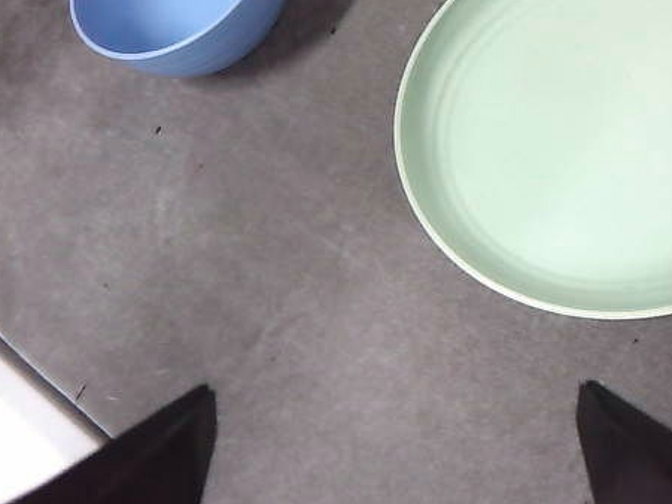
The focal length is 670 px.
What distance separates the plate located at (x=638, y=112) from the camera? 0.309 metres
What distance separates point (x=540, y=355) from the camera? 0.294 metres
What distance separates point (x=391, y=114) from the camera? 0.361 metres
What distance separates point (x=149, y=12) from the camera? 0.421 metres
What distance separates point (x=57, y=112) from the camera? 0.457 metres
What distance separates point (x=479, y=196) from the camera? 0.327 metres
